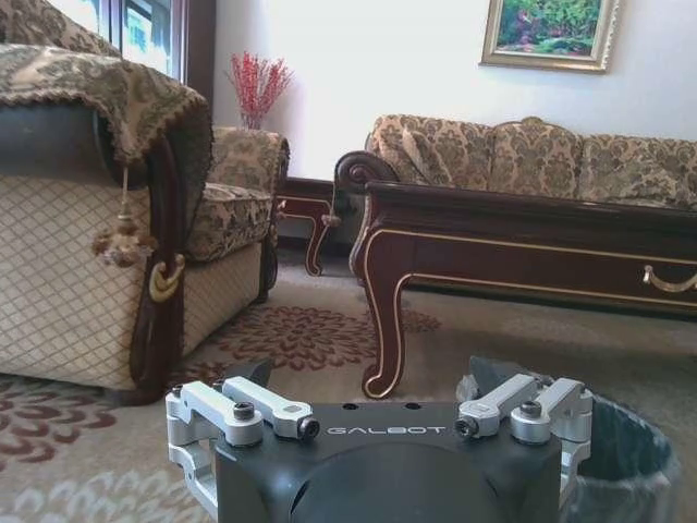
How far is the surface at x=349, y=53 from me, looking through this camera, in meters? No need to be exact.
About 2.90 meters
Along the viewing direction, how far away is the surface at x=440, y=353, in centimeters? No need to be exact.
About 139 centimeters
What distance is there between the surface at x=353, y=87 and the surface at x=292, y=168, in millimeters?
About 691 millimeters
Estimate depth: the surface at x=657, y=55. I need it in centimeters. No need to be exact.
About 272 centimeters
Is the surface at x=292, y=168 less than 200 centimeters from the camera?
No
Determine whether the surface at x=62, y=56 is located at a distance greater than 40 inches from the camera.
No
